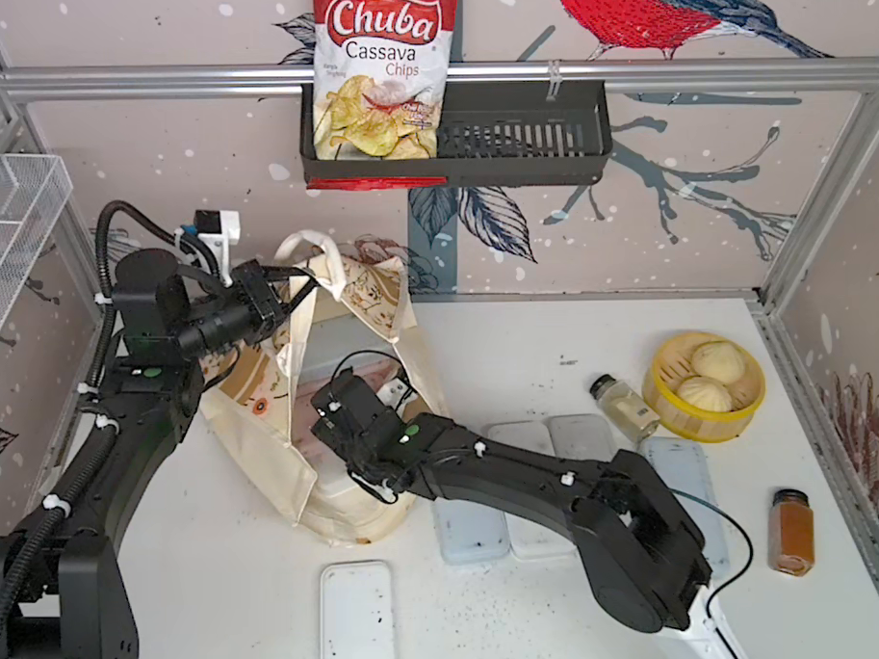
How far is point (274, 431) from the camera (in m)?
0.814
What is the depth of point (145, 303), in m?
0.627
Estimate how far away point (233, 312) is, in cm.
72.4
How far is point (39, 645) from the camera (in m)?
0.461
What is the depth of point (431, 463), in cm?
68.2
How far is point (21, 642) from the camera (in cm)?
46.3
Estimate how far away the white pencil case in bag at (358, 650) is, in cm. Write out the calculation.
Edge pixels: (320, 651), (395, 648)
Actual size ≈ 8.9 cm
Apparent size = √((395 - 320)² + (651 - 648)²) = 75 px
Focal length ≈ 700 px
Depth = focal length × actual size / apparent size = 700 × 8.9 / 75 = 83.1 cm
